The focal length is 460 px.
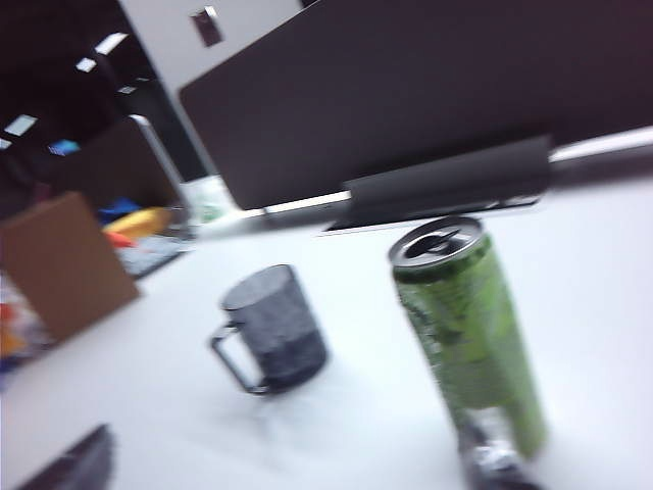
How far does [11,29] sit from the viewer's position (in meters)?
4.308

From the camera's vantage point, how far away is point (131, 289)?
0.935 meters

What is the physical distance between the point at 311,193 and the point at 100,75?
4.700 meters

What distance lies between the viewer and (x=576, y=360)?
1.081 ft

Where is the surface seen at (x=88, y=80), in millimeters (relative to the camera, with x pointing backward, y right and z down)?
(-4702, -2462, -1648)

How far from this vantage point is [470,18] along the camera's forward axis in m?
0.602

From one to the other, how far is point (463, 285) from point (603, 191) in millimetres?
385

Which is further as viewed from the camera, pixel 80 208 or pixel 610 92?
pixel 80 208

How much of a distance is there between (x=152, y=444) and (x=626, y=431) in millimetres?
404

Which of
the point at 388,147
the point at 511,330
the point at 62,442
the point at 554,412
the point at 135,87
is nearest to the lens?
the point at 511,330

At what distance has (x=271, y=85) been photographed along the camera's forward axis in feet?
2.844

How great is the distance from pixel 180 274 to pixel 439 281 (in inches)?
33.04

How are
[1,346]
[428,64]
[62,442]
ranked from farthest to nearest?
[1,346] → [428,64] → [62,442]

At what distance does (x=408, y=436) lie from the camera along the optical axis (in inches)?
13.06

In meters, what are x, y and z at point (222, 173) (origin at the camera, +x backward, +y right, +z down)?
(-1.109, -0.262, -0.169)

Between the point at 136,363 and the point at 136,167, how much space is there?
77.0 centimetres

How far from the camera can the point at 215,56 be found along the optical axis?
2.743 m

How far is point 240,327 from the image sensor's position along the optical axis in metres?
0.419

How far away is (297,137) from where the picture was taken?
90.3cm

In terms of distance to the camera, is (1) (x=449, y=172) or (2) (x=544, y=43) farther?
(1) (x=449, y=172)

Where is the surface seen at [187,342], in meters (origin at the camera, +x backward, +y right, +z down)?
(-0.647, -0.202, 0.137)

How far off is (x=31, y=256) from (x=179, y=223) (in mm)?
482

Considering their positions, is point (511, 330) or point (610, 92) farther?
point (610, 92)
